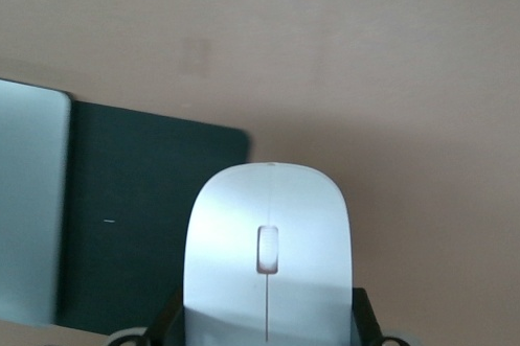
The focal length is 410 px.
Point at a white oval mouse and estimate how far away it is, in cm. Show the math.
Location: (267, 279)
Edge pixels: (184, 281), (351, 281)
Size in the image = 351 - 184 = 167 px
Real size ≈ 5.8 cm
Distance = focal length · real size / size in the image = 410 · 5.8 / 167 = 14.2 cm
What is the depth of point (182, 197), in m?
0.336
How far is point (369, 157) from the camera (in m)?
0.322
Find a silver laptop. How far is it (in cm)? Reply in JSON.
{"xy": [12, 123], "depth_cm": 32.3}
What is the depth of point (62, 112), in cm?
32.0
